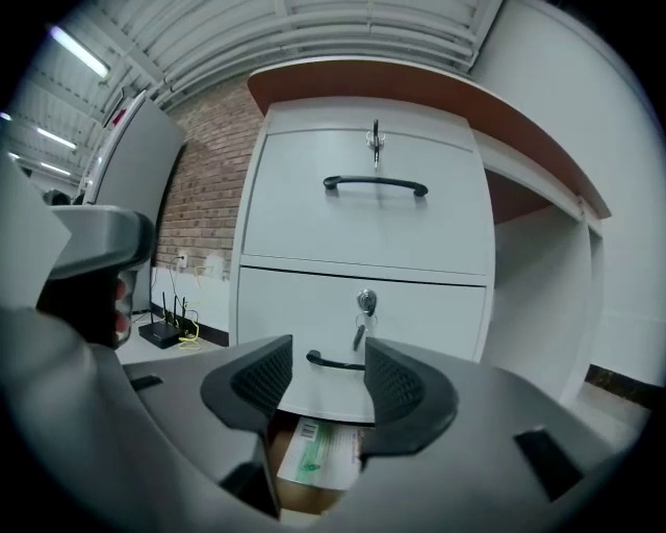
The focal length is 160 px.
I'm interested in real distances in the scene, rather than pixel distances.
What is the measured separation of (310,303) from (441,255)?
0.154 meters

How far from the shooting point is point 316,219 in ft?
0.549

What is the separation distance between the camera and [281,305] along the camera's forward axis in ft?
0.546

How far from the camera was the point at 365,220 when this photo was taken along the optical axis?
16.2cm

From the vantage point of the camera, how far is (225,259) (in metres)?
0.765

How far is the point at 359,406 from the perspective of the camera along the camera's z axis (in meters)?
0.152

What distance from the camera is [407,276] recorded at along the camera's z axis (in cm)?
15.5

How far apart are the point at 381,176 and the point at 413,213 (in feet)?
0.185

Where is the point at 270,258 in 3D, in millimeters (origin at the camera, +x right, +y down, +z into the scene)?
(-70, -4, 170)

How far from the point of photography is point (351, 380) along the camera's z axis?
0.155 m

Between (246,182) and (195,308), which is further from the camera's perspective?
(195,308)

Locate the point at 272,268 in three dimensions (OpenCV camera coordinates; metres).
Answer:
(-0.067, 0.007, 0.169)

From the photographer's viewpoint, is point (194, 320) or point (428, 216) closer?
point (428, 216)

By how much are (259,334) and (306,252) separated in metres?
0.114

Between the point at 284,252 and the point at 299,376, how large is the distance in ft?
0.486

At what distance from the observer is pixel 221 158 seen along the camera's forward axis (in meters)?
0.815

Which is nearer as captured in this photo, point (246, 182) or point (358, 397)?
point (358, 397)
